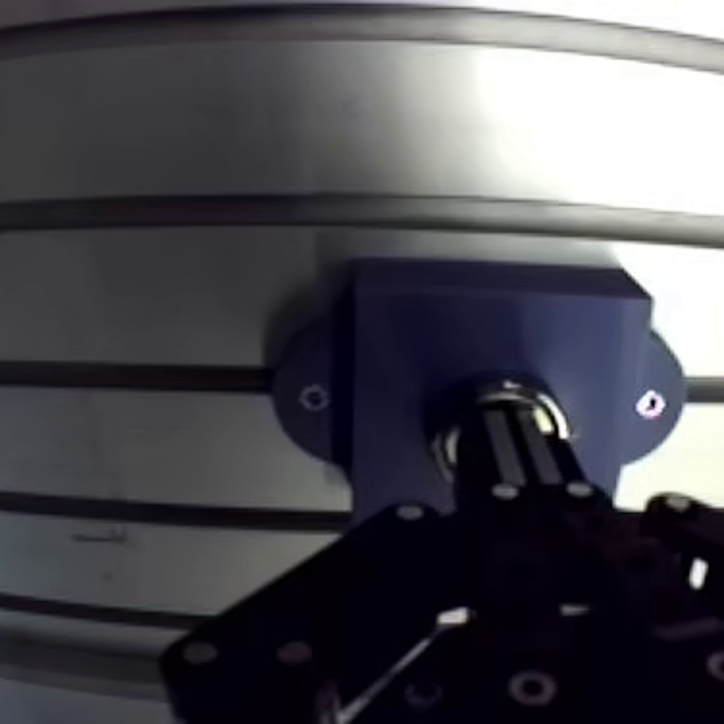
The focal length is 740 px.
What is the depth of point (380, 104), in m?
0.178
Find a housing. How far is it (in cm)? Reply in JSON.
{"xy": [490, 318], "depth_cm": 17.8}
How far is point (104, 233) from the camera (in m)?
0.192
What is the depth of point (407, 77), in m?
0.175
